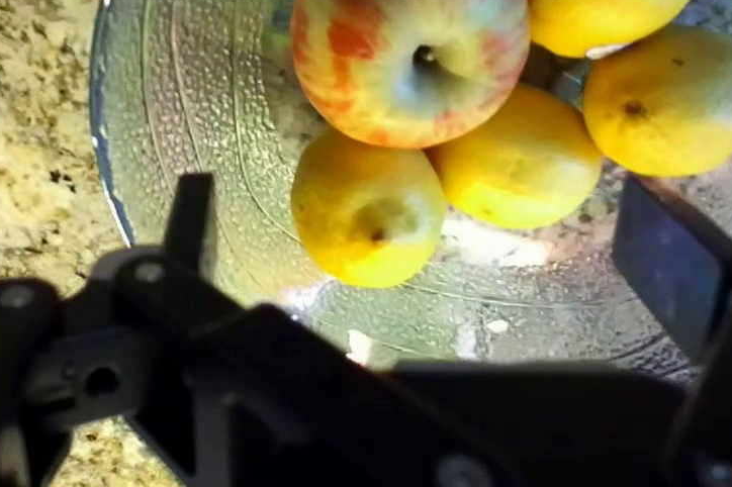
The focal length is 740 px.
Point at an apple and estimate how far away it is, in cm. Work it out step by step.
Location: (409, 19)
Edge pixels: (291, 33), (528, 33)
Span in the image = 528 - 291 = 237 px
Real span ~ 7.9 cm
Distance = focal length * real span / span in the image = 740 * 7.9 / 237 = 24.7 cm
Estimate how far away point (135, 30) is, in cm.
23.7
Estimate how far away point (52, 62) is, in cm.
35.0
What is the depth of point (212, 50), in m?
0.28
